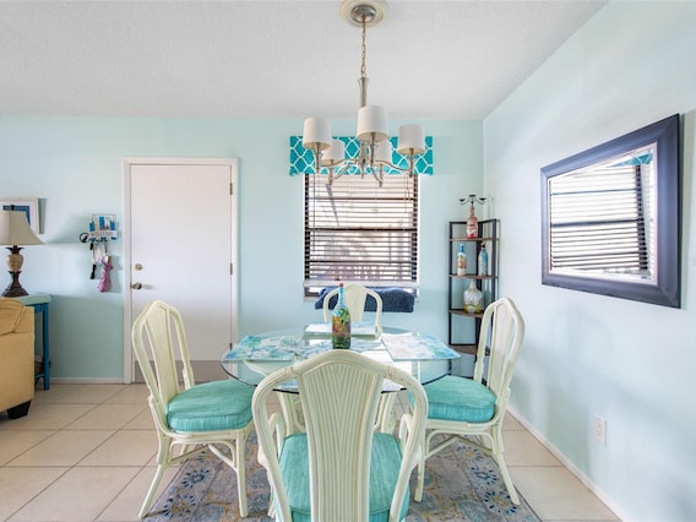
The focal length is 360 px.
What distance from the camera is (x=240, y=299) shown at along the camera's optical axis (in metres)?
3.21

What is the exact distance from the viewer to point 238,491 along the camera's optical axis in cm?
171

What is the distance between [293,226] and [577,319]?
2229 millimetres

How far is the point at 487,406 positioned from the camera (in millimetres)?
1682

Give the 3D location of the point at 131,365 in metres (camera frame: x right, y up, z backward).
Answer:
(-1.96, -0.95, -3.23)

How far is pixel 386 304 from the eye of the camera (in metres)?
2.97

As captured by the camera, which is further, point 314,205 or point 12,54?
point 314,205

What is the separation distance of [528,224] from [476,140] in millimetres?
1145

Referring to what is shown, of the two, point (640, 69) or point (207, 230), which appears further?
point (207, 230)

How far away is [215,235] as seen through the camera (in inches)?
125

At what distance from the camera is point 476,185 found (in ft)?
10.6

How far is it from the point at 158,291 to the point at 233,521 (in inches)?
86.1

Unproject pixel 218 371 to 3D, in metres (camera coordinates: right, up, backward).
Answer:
(-1.16, -0.99, -3.21)

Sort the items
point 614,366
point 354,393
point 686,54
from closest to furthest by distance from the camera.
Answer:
point 354,393 < point 686,54 < point 614,366

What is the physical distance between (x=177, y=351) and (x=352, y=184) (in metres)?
2.19

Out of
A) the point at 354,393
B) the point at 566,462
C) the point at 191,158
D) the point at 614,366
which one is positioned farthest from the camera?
the point at 191,158

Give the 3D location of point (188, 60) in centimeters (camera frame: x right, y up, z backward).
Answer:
(-99, 124, -221)

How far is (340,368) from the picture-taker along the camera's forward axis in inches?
37.6

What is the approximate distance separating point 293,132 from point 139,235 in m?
1.65

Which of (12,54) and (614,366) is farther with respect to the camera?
(12,54)

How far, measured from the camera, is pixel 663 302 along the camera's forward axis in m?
1.40

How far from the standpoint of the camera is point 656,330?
1.46 metres

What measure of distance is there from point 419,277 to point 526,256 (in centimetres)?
98
